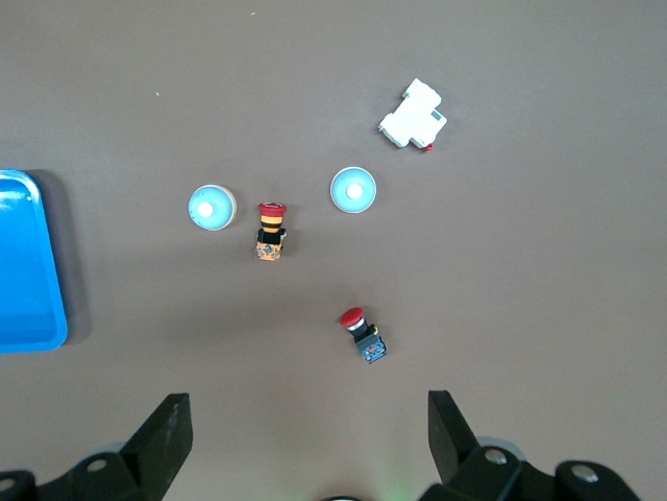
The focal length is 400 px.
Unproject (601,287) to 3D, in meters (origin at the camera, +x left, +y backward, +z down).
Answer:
(-0.395, -0.594, 0.053)

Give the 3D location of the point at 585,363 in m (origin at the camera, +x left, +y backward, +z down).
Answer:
(-0.385, -0.617, 0.172)

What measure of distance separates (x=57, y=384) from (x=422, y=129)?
0.674 metres

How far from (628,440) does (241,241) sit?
68.9cm

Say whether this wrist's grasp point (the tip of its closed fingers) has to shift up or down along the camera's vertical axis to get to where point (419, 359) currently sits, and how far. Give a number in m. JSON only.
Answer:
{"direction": "down", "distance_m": 0.105}

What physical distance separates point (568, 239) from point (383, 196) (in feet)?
0.910

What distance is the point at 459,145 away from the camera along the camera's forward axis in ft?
1.829

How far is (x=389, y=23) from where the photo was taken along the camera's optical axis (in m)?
0.528

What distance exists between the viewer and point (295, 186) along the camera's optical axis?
0.571m

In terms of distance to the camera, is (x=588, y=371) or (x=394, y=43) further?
(x=588, y=371)

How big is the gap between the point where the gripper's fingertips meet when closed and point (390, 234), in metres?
0.437

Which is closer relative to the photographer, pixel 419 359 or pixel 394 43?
pixel 394 43

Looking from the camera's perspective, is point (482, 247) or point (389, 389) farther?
point (389, 389)

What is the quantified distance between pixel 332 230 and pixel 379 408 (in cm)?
29.3

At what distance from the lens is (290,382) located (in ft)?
2.064

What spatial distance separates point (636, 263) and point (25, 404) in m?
0.967

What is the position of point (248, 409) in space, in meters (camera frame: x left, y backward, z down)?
(0.139, -0.639, 0.250)

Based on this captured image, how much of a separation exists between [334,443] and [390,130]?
48.8 centimetres

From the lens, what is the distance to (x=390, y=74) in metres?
0.540

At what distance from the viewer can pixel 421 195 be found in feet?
1.876

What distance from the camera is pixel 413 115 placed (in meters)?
0.518

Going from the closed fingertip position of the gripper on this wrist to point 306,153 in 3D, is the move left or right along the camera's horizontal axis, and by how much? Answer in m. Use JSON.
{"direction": "left", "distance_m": 0.029}

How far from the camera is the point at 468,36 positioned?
53.0 centimetres

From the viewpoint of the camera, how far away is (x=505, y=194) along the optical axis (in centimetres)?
57.0

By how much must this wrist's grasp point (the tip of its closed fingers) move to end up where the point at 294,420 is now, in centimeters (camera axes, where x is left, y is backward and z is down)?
(5.5, -47.8, 20.8)
